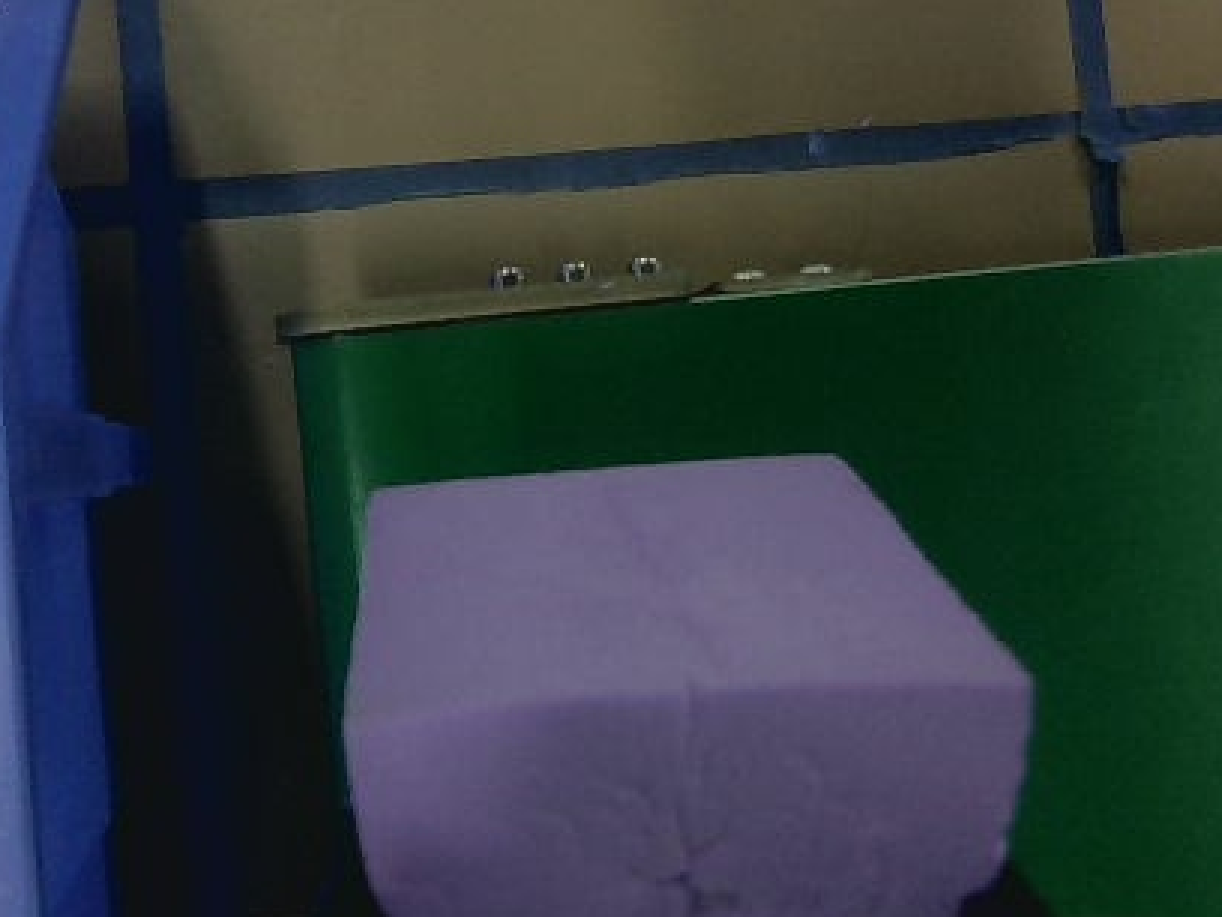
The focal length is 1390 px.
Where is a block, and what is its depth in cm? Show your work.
Location: (687, 741)
Edge pixels: (348, 764), (1022, 764)
Size in pixels = 1022 − 348 = 674 px
Actual size ≈ 6.1 cm
Distance from the camera = focal length × actual size ÷ size in pixels = 1390 × 6.1 ÷ 674 = 12.6 cm
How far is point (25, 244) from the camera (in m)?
0.215
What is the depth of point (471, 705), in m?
0.124
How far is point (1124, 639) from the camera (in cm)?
27.9
